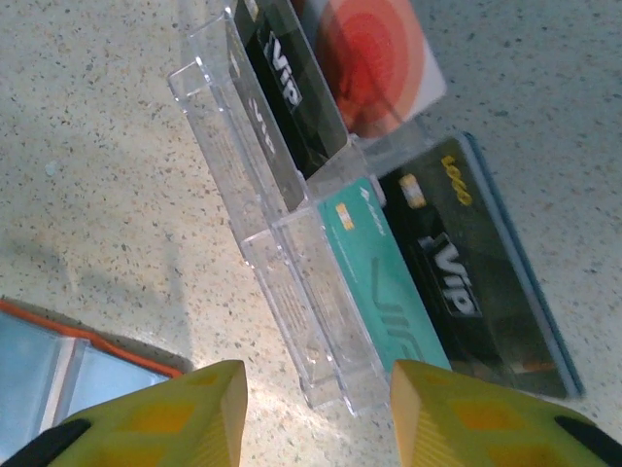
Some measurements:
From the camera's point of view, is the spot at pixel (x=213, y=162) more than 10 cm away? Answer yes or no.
Yes.
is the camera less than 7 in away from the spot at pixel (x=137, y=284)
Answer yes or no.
No.
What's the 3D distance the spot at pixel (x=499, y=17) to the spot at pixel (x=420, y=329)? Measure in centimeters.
~18.6 cm.
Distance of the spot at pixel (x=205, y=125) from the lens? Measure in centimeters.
~23.6 cm.
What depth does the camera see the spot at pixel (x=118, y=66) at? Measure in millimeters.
~241 mm.
